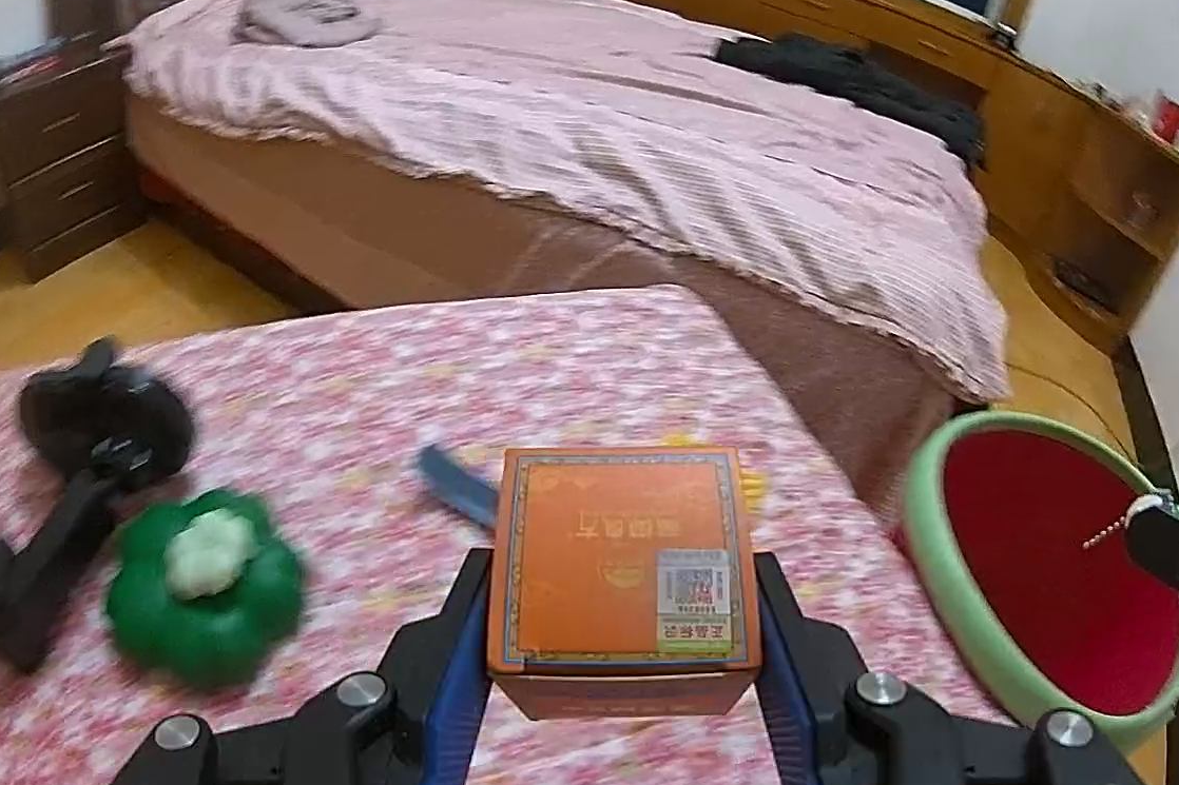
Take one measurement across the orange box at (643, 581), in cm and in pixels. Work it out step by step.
Actual size ≈ 4.2 cm
Edges: (492, 584), (755, 579)
Apparent size = sqrt((755 - 492)^2 + (584 - 579)^2) = 263 px
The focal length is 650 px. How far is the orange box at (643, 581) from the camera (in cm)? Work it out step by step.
Depth = focal length * actual size / apparent size = 650 * 4.2 / 263 = 10.4 cm
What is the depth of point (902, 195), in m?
0.90
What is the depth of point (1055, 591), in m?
0.44
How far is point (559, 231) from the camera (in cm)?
81.2
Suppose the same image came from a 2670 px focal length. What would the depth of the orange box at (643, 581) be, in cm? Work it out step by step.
Depth = focal length * actual size / apparent size = 2670 * 4.2 / 263 = 42.6 cm
